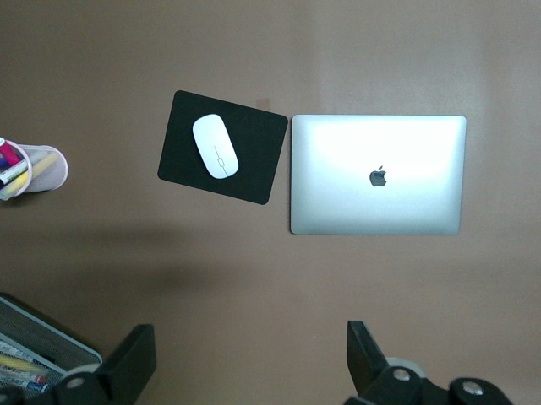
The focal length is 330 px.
(1) Depth of the surface at (228, 144) from the viewer? Answer in a sentence.
Solution: Seen from the camera, the surface at (228, 144) lies at a depth of 56.5 cm.
(2) How far is the surface at (294, 391) from where the picture was taken? Answer in a sentence.
Solution: The distance from the camera to the surface at (294, 391) is 63.2 cm.
(3) Is the surface at (401, 248) less than 100 cm away from where the picture was taken?
Solution: yes
(4) Does the gap between the lens and the surface at (471, 369) exceed 100 cm?
Solution: no
(5) What depth would a depth sensor at the camera report for the surface at (464, 37)? Answer in a sentence.
Solution: Relative to the camera, the surface at (464, 37) sits at a depth of 55.3 cm.
(6) what is distance of the surface at (428, 18) to the camera
Answer in a sentence.
Solution: The distance between the lens and the surface at (428, 18) is 55.2 cm.
